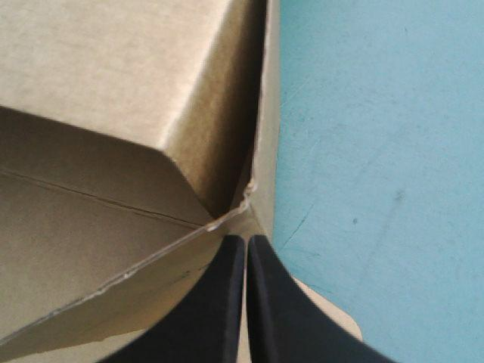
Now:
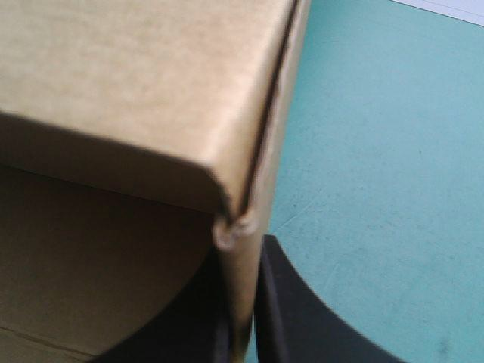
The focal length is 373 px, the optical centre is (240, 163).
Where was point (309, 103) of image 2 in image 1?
out of view
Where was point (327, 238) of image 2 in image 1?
[311, 120]
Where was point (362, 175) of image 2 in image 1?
[347, 60]
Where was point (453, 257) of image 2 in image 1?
[419, 128]
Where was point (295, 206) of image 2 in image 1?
[284, 94]
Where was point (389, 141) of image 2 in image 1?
[378, 23]
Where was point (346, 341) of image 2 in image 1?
on the gripper
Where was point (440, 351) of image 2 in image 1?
[395, 201]
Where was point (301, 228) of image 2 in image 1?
[289, 113]
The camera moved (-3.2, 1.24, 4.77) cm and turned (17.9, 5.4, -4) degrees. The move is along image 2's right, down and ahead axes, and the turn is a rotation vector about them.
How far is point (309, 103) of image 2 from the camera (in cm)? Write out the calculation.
In image 1: out of view, so can't triangulate
Depth by eye: about 33.2 cm
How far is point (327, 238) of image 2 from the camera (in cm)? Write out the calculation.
In image 1: (311, 120)
Lens distortion: small
Corrected for the turn = (311, 120) rotated by (-17.9, -5.4, 4) degrees = (274, 241)
Parallax in x = 274 - 327 = -53 px
Pixels from centre = 274 - 240 = 34 px
Depth = (focal length * move right - pixels from centre * move ahead) / parallax = (373 * (-3.2) - 34 * 4.77) / (-53) = (-1193.6 - 162.18) / (-53) = -1355.78 / (-53) = 25.6 cm
